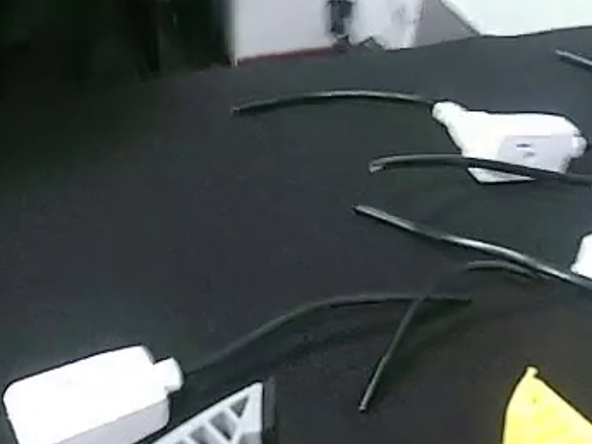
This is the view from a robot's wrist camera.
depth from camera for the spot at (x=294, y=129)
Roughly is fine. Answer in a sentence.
The distance from the camera to the spot at (x=294, y=129) is 40 cm.

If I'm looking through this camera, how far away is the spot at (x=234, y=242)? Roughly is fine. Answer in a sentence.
Judging by eye, the spot at (x=234, y=242) is 33 cm from the camera.

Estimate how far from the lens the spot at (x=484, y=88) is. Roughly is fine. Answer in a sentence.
The estimated depth of the spot at (x=484, y=88) from the camera is 43 cm.

